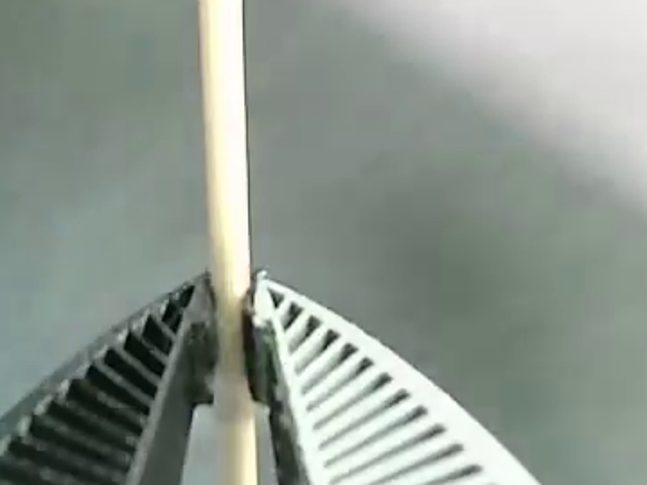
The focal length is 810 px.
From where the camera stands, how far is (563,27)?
1.180ft

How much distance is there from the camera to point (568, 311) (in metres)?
0.39

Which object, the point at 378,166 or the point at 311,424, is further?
the point at 378,166

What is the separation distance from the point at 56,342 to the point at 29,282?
0.03 meters

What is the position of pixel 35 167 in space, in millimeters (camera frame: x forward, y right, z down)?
(360, -131, -34)

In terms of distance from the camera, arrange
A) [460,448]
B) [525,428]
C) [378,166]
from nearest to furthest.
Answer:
1. [460,448]
2. [525,428]
3. [378,166]

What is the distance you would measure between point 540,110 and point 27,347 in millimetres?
262

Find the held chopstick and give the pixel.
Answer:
(220, 18)

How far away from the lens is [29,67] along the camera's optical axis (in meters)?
0.38

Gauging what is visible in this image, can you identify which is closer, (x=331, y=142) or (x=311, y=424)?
(x=311, y=424)

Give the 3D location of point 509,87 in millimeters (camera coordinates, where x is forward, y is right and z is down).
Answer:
(403, 92, -77)

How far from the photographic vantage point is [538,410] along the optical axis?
36.3 centimetres

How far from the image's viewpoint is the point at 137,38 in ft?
1.31

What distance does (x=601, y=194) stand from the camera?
0.42 m

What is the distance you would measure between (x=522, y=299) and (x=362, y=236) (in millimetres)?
78

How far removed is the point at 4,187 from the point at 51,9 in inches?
4.04

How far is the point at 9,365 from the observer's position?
0.32 metres

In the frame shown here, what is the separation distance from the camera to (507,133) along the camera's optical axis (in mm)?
422
